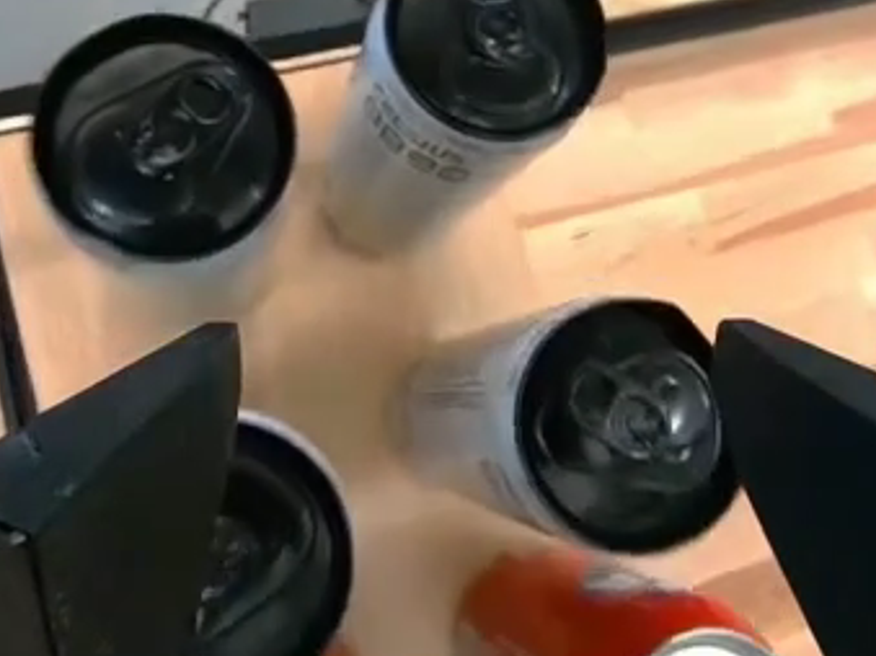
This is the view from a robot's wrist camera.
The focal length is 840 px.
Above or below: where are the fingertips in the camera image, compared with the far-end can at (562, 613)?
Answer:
above
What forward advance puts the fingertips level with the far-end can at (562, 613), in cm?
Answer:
9.4
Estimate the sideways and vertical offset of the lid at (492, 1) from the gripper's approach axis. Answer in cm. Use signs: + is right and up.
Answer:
(0.9, 3.6)
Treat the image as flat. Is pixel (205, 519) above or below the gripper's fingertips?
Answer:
below
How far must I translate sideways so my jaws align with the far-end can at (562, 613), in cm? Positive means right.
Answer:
3.5
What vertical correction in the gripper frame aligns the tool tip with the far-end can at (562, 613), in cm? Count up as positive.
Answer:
-13.8
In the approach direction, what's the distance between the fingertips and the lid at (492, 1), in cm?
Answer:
10.5
